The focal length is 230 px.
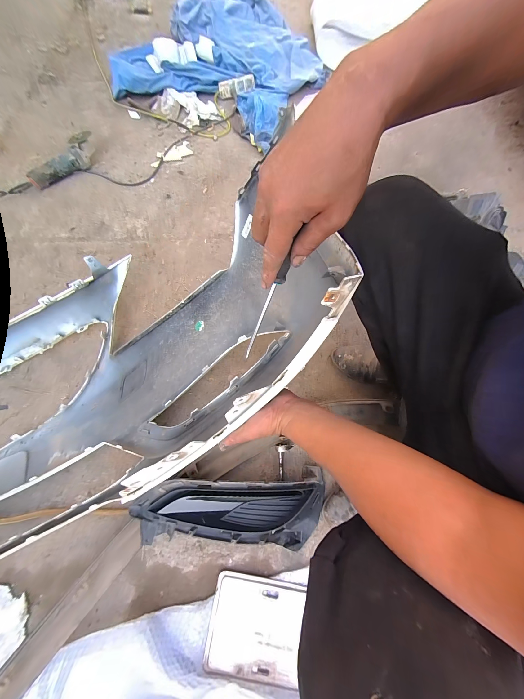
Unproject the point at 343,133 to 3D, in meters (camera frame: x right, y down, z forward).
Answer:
(0.062, -0.165, 0.176)

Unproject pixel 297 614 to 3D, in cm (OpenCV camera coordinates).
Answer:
(7.3, 54.4, 47.3)

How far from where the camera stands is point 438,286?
11.62 inches

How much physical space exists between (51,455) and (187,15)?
220.3 centimetres

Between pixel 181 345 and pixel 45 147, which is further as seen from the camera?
pixel 45 147

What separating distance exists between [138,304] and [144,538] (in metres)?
0.615

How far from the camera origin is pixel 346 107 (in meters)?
0.170

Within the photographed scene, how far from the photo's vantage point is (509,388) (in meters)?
0.200

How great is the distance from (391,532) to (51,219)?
1299 millimetres

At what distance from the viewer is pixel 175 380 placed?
1.910ft

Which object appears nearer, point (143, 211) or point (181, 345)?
point (181, 345)

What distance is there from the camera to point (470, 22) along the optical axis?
17.0 cm

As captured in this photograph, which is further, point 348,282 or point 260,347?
point 260,347

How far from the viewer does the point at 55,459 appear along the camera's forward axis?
560 millimetres

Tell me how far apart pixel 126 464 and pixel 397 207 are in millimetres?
734

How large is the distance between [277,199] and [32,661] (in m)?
0.822

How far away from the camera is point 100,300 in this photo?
2.132 feet

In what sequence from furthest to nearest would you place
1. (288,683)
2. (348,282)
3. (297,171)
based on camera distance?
1. (288,683)
2. (348,282)
3. (297,171)

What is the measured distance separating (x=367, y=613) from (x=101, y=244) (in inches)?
43.03

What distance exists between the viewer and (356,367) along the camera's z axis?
62.5 centimetres

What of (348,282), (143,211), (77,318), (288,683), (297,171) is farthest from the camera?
(143,211)

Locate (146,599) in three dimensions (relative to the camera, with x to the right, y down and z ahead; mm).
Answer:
(-241, 523, 482)

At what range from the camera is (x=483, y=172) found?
0.954 metres
